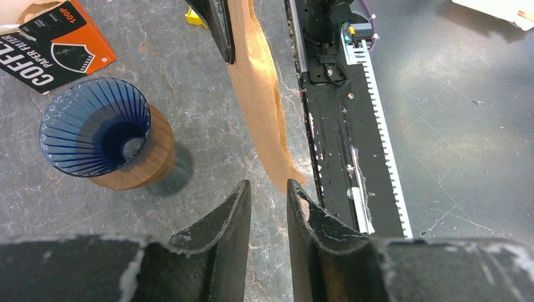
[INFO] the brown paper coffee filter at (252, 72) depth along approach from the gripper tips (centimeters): 2.5
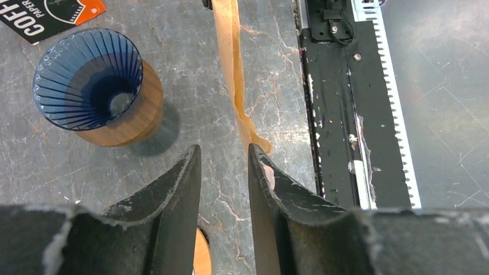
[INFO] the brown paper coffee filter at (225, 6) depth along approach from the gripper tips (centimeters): 2.9
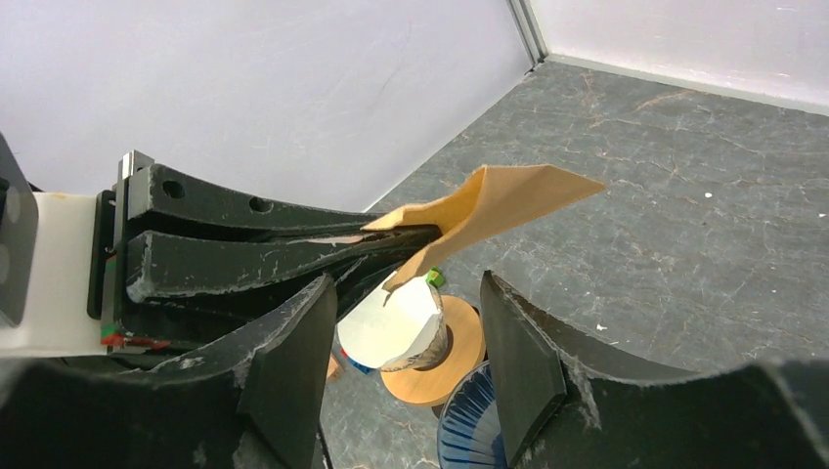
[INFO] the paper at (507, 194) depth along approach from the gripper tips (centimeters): 1.8
